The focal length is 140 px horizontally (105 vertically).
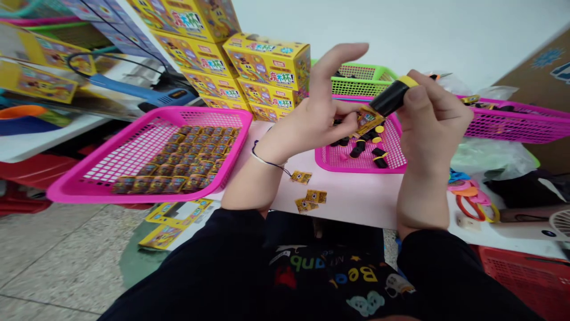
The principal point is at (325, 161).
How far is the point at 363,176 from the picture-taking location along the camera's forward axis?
0.42 metres

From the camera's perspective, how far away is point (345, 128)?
0.16 m

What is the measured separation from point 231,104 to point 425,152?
57.9cm

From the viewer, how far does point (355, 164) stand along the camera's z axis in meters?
0.44

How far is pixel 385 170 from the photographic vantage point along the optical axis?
32.2cm

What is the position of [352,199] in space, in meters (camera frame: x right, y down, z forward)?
(0.070, 0.134, 0.373)

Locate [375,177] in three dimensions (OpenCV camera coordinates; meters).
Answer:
(0.148, 0.067, 0.425)

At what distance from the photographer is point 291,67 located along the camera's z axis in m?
0.31

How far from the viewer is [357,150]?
41.9cm

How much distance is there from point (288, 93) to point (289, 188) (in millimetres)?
335

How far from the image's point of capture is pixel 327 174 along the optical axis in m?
0.41

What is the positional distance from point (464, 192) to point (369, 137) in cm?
34.5

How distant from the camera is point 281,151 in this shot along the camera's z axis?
0.16 meters

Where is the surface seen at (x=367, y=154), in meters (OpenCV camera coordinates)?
(0.136, -0.029, 0.465)

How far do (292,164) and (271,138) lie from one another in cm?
27.8

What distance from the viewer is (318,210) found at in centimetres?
34.3
